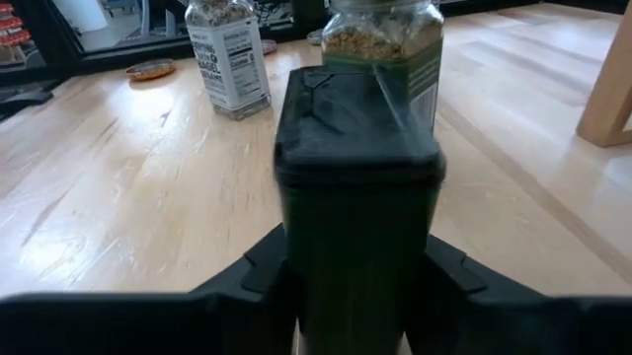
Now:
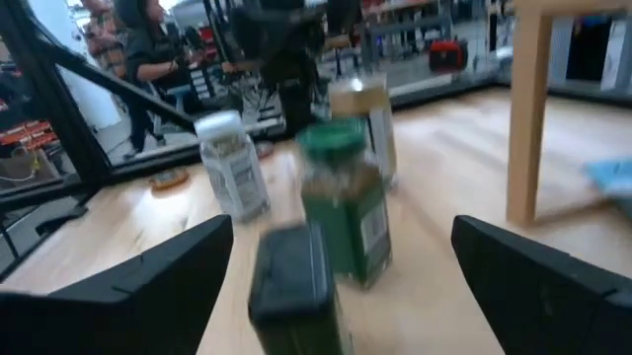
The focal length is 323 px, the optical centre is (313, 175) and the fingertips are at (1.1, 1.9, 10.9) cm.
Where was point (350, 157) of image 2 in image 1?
[406, 4]
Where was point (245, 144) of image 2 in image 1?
[244, 12]
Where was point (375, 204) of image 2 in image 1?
[429, 81]
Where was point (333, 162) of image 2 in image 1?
[380, 6]
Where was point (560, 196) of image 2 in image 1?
out of view
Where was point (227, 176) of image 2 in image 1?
[220, 52]
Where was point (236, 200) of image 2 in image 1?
[229, 87]
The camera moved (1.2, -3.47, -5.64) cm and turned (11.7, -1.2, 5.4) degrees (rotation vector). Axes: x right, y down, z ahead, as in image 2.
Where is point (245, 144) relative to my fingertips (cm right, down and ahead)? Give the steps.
Match in image 1: (244, 12)
Lens distortion: small
With the camera's turn undone = (244, 12) rotated by (-11.7, 1.2, -5.4) degrees = (245, 95)
Parallax in y = 95 - 144 = -49 px
Pixels from centre = 95 - 175 = -80 px
Depth = (focal length * move down - pixels from centre * move ahead) / parallax = (323 * (-3.47) - (-80) * (-5.64)) / (-49) = (-1120.81 - 451.2) / (-49) = -1572.01 / (-49) = 32.1 cm
Right of the camera = (x - centre x) * depth / focal length = (245 - 313) * 32.1 / 323 = -6.8 cm
Down from the camera = (y - centre y) * depth / focal length = (144 - 175) * 32.1 / 323 = -3.1 cm
From the fingertips = (right, down, depth) - fingertips = (-6.8, -3.1, 32.1) - (1.1, 1.9, 10.9) = (-7.9, -5.0, 21.2) cm
If I closed now, would that point be between the fingertips? no
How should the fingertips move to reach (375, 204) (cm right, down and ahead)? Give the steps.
Match in image 1: (429, 81)
Lens distortion: small
With the camera's turn undone = (429, 81) rotated by (-11.7, 1.2, -5.4) degrees = (426, 139)
Parallax in y = 139 - 204 = -65 px
Pixels from centre = 139 - 175 = -36 px
Depth = (focal length * move down - pixels from centre * move ahead) / parallax = (323 * (-3.47) - (-36) * (-5.64)) / (-65) = (-1120.81 - 203.04) / (-65) = -1323.85 / (-65) = 20.4 cm
Right of the camera = (x - centre x) * depth / focal length = (375 - 313) * 20.4 / 323 = 3.9 cm
Down from the camera = (y - centre y) * depth / focal length = (204 - 175) * 20.4 / 323 = 1.8 cm
From the fingertips = (right, down, depth) - fingertips = (3.9, 1.8, 20.4) - (1.1, 1.9, 10.9) = (2.8, -0.1, 9.5) cm
If I closed now, would that point be between the fingertips? no
